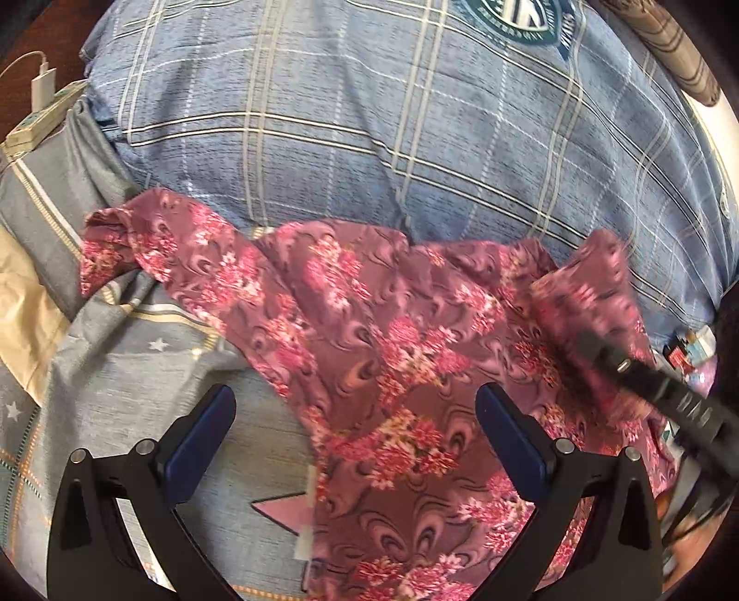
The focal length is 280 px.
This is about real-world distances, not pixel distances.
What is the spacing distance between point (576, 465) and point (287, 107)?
10.95 inches

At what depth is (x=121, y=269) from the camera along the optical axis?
0.180 meters

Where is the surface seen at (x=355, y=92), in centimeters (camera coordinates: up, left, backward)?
(17.0, 0.2, -18.4)

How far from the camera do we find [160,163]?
21.0 cm

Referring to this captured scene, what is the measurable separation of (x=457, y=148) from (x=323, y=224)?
0.428 feet

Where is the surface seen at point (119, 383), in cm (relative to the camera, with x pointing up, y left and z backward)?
(-5.4, 16.0, -13.5)

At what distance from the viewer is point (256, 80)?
0.175 metres

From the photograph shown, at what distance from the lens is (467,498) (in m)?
0.123

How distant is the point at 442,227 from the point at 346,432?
0.614ft

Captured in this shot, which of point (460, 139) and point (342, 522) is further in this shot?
point (460, 139)

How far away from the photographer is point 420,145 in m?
0.205

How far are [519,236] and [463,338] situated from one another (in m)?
0.125

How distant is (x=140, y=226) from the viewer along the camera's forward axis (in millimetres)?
190

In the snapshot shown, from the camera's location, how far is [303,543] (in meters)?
0.104

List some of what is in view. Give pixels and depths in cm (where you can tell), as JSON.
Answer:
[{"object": "blue plaid pillow", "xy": [370, 130], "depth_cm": 20.2}, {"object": "floral garment", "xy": [393, 361]}]

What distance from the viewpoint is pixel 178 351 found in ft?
0.530

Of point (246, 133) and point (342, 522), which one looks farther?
point (246, 133)

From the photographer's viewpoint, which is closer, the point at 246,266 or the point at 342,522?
the point at 342,522
